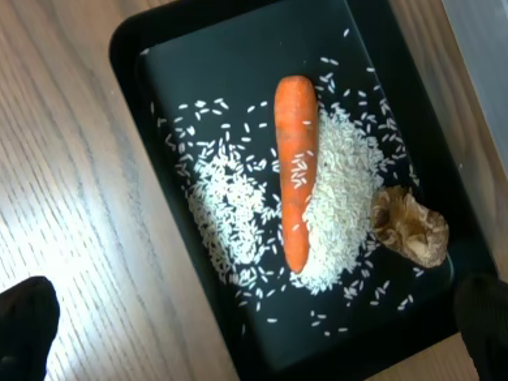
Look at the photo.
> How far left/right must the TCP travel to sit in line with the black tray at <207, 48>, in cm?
Close to 3.7 centimeters to the left.
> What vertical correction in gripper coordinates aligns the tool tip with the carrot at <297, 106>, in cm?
Move the gripper 3.1 centimeters down.
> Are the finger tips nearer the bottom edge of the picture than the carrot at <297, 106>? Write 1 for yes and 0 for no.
1.
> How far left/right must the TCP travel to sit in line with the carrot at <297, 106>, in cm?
Close to 2.7 centimeters to the right.
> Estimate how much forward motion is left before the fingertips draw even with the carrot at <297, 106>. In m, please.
Approximately 0.202 meters.
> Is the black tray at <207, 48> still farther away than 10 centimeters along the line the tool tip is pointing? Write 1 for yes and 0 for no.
1
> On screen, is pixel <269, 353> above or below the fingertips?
Pixel <269, 353> appears below the fingertips in the image.
